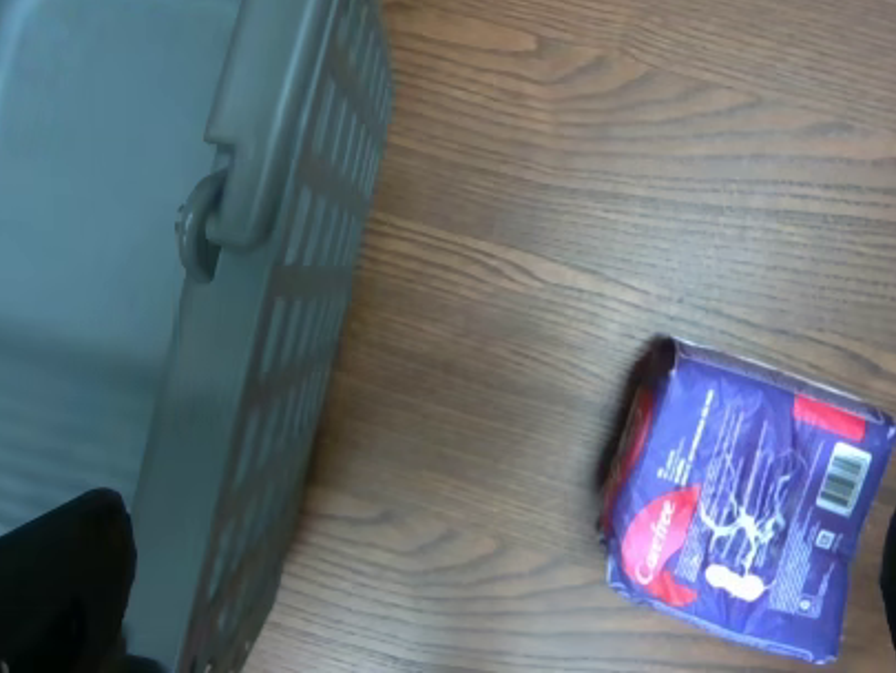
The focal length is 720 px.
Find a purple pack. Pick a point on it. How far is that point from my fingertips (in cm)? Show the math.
Where the fingertips would meet: at (489, 532), depth ≈ 9.5 cm
Purple pack: at (755, 452), depth ≈ 34.9 cm
Forward = object depth − fingertip depth = 34.9 − 9.5 = 25.4 cm
Right of the fingertips ≈ 12.7 cm
Down from the fingertips ≈ 5.1 cm
Total distance = √(forward² + right² + down²) = √(25.4² + 12.7² + 5.1²) = 28.9 cm
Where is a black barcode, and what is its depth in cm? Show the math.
Position in the image: (850, 463)
Opposite edges: (833, 510), (854, 447)
Apparent span = √((854 − 833)² + (510 − 447)²) = 66 px
True span ≈ 3.2 cm
Distance = focal length × true span ÷ apparent span = 720 × 3.2 ÷ 66 = 34.9 cm
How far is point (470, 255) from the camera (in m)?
0.415
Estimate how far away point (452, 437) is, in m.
0.412
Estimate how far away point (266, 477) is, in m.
0.261
